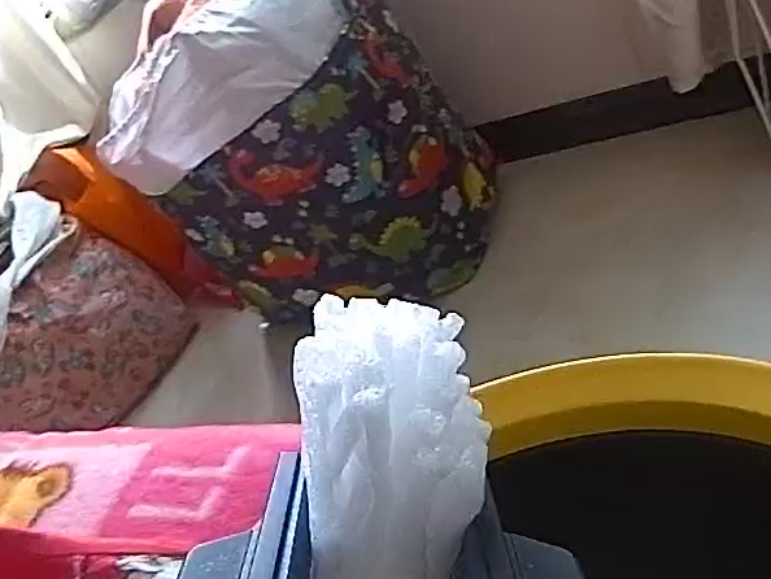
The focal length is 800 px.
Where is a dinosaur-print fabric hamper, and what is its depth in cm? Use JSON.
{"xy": [360, 188], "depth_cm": 121.0}
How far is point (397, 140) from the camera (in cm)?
122.3
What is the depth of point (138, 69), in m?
1.23
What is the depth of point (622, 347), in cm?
104.9
